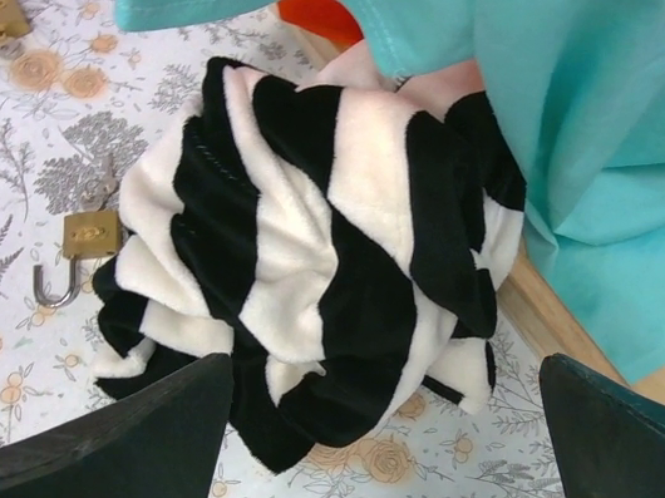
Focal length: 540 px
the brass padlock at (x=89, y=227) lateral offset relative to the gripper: 8.2 inches to the left.
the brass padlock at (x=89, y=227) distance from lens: 14.8 inches.
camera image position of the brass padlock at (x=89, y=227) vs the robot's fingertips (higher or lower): Higher.
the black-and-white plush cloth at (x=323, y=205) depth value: 12.3 inches.
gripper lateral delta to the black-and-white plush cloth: 1.5 inches to the left.
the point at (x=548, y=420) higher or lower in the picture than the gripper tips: Lower.
